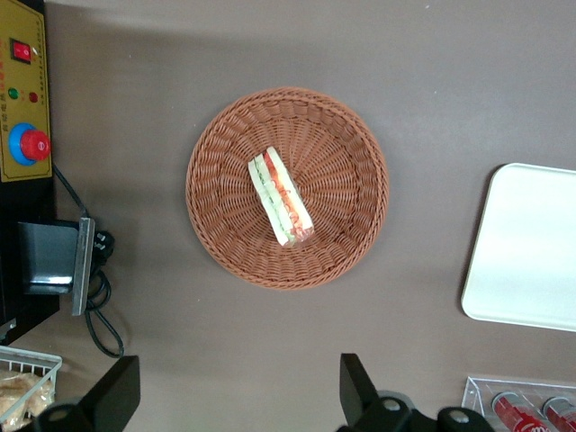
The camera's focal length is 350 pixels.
> Depth reading at the tray seen at 530,253?
about 57.2 cm
> Determine the distance from the tray seen at 530,253 to the wrapped sandwich seen at 281,197.
about 43.1 cm
> What's the additional depth of the basket seen at 351,243 compared with the wrapped sandwich seen at 281,197?
about 7.4 cm
> What's the depth to the spot at 463,323?
about 60.2 cm
